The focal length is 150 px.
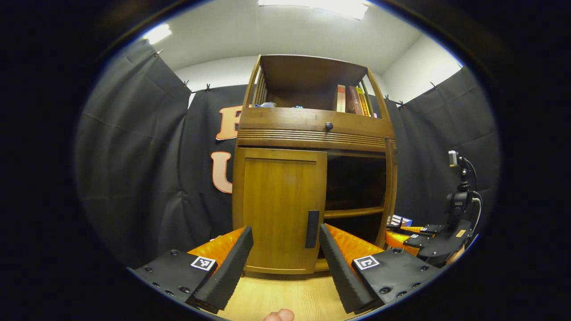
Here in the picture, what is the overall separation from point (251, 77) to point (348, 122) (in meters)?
0.48

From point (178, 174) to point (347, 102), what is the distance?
1.27 m

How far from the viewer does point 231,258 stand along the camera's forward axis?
8.0 cm

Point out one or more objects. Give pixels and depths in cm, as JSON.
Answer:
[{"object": "shoe cabinet", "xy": [312, 133], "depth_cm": 44.4}]

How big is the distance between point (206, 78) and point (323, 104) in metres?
1.38

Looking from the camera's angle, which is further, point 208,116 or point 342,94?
point 208,116

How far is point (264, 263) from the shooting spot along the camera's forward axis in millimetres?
397

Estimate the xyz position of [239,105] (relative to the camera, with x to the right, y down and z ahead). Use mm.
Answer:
(-363, -525, 1040)

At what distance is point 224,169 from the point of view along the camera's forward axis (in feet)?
3.18

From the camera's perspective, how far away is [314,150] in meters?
0.44

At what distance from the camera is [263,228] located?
0.41 m

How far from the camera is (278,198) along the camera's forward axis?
0.42 meters

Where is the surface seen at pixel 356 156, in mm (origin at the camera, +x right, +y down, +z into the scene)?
(242, -22, 438)

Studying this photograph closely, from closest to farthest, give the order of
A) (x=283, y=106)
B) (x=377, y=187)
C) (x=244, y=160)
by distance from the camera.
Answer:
(x=244, y=160)
(x=377, y=187)
(x=283, y=106)

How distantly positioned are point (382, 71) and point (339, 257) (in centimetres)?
236.1

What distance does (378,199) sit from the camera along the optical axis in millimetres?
509

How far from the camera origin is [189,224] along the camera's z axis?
84.2 cm

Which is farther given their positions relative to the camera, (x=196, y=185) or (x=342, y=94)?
(x=196, y=185)
